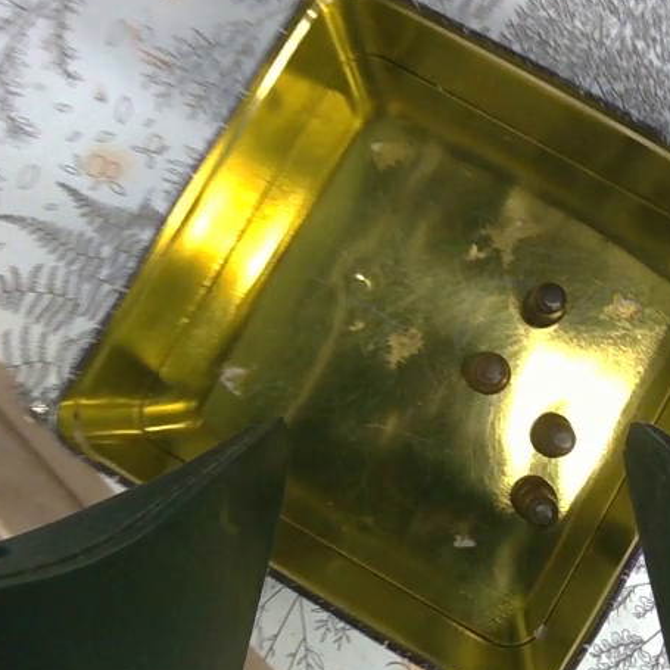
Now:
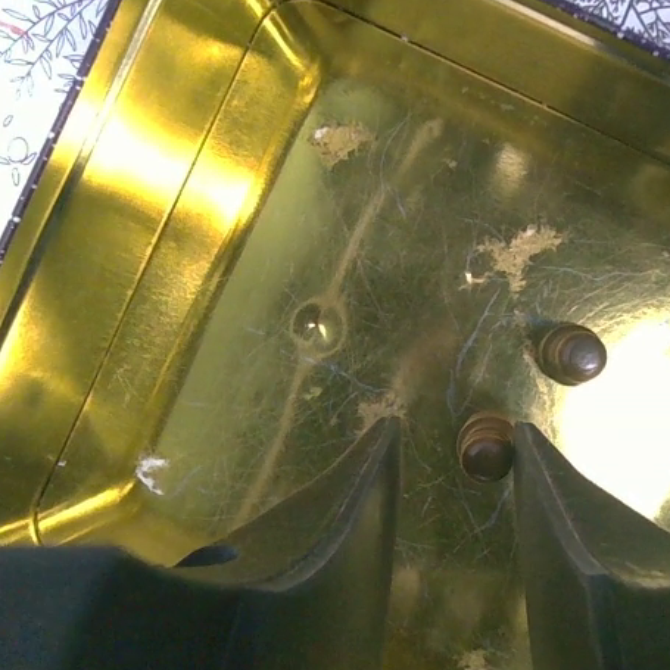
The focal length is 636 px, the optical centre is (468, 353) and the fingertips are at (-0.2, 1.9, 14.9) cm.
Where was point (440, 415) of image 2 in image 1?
[448, 347]
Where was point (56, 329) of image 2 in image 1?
[183, 268]
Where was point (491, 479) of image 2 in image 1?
[482, 388]
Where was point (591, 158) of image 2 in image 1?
[562, 177]
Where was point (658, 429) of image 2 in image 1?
[601, 365]
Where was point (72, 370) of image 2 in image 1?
[184, 300]
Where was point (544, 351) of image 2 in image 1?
[523, 301]
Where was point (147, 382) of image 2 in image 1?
[232, 314]
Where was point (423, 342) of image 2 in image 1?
[439, 294]
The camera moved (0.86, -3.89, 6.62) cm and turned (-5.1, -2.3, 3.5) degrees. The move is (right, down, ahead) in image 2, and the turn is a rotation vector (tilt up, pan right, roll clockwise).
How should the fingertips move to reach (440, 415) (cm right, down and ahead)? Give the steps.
In image 1: (448, 347)
Lens distortion: small
Without the rotation = (448, 347) rotated by (5.1, 2.3, -3.5) degrees = (471, 291)
Shift in y = 291 - 415 = -124 px
Pixels from centre = 291 - 353 = -62 px
Depth = (focal length · move down - pixels from centre · move ahead) / shift = (636 · (-3.89) - (-62) · 6.62) / (-124) = (-2474.04 - (-410.44)) / (-124) = -2063.6 / (-124) = 16.6 cm
Right of the camera = (x - centre x) · depth / focal length = (440 - 468) · 16.6 / 636 = -0.7 cm
Down from the camera = (y - centre y) · depth / focal length = (415 - 353) · 16.6 / 636 = 1.6 cm
From the fingertips = (right, down, depth) - fingertips = (-0.7, 1.6, 16.6) - (-0.2, 1.9, 14.9) = (-0.5, -0.3, 1.7) cm
If I closed now, would that point be between the fingertips? maybe
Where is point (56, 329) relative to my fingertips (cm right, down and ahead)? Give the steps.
In image 1: (183, 268)
Lens distortion: small
Without the rotation = (183, 268) rotated by (5.1, 2.3, -3.5) degrees = (203, 228)
Shift in x = 203 - 56 = 147 px
Pixels from centre = 203 - 468 = -265 px
Depth = (focal length · move right - pixels from centre · move ahead) / shift = (636 · 0.86 - (-265) · 6.62) / 147 = (546.96 - (-1754.3)) / 147 = 2301.26 / 147 = 15.7 cm
Right of the camera = (x - centre x) · depth / focal length = (56 - 468) · 15.7 / 636 = -10.2 cm
Down from the camera = (y - centre y) · depth / focal length = (329 - 353) · 15.7 / 636 = -0.6 cm
From the fingertips = (right, down, depth) - fingertips = (-10.2, -0.6, 15.7) - (-0.2, 1.9, 14.9) = (-10.0, -2.5, 0.8) cm
If I closed now, would that point be between the fingertips? no
